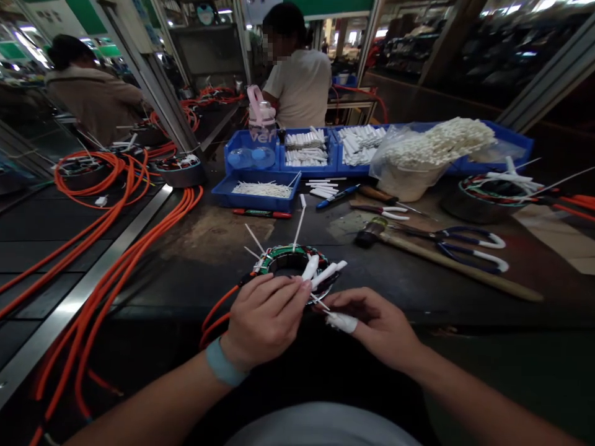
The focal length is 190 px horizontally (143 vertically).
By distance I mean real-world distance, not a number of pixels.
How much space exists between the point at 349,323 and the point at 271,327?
89mm

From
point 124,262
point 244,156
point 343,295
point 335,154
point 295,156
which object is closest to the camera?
point 343,295

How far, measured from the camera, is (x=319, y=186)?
549mm

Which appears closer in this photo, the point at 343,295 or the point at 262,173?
the point at 343,295

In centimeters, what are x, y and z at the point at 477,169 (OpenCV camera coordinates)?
(46.9, -18.9, 55.8)

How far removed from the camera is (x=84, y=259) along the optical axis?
375 mm

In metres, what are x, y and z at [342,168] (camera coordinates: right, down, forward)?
(0.122, -0.197, 0.543)

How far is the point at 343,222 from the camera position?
0.45 m

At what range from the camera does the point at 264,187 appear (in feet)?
1.72

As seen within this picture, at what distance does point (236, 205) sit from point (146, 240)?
21.4 cm

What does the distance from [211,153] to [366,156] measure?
65.5 centimetres

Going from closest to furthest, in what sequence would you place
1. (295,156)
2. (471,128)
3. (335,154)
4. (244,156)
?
(471,128), (244,156), (335,154), (295,156)

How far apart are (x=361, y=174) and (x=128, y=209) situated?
65.6 cm

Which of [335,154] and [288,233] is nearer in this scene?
[288,233]

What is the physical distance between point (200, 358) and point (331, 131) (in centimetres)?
73.2

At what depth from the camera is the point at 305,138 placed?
23.86 inches

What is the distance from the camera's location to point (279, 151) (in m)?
0.53

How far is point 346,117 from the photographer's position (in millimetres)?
1962

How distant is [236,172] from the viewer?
1.781 feet

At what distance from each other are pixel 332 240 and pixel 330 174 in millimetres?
269

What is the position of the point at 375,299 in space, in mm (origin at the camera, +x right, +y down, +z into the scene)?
(84, 111, 223)

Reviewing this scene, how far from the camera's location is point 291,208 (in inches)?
19.50

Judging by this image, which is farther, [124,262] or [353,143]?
[353,143]
